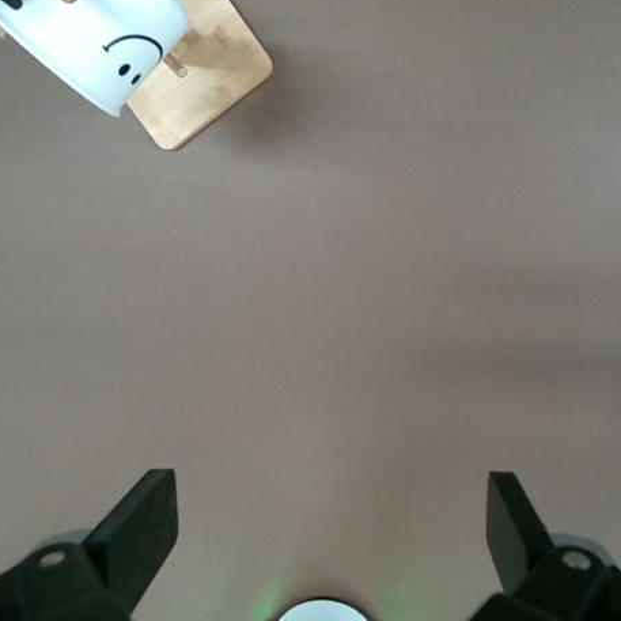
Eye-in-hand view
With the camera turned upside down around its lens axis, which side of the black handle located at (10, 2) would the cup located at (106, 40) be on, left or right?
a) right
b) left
b
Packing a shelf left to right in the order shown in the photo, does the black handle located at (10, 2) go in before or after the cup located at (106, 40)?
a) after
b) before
b
